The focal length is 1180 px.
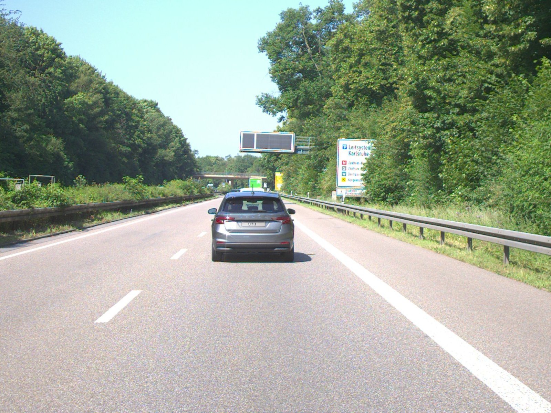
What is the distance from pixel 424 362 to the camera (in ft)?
35.0

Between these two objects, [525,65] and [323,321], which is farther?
[525,65]

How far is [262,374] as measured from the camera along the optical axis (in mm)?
9912

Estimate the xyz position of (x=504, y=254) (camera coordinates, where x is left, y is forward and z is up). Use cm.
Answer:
(-522, 2690, -109)

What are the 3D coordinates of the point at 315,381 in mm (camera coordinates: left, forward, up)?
(-324, 9477, -1397)

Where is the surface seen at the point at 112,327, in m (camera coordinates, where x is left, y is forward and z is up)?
(1.79, 12.97, -1.32)

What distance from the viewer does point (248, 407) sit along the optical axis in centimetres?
830

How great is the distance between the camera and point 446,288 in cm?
1835

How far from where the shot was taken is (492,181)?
42.7 m

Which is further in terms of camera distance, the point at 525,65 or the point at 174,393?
the point at 525,65

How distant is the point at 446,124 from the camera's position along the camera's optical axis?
148 ft

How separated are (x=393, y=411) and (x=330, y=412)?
0.45 m

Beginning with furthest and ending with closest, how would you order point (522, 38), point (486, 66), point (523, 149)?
point (486, 66), point (522, 38), point (523, 149)

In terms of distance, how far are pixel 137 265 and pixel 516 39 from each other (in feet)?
87.2

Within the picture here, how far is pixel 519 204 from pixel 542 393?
75.5 feet

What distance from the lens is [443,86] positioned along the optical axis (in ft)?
147

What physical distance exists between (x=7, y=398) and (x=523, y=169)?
26387 millimetres

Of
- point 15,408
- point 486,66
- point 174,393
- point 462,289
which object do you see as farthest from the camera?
point 486,66

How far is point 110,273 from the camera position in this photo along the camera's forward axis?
21152 mm

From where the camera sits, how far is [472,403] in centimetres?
850

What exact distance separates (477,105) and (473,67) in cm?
230

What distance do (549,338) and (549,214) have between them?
1389cm

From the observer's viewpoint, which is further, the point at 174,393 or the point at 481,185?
the point at 481,185
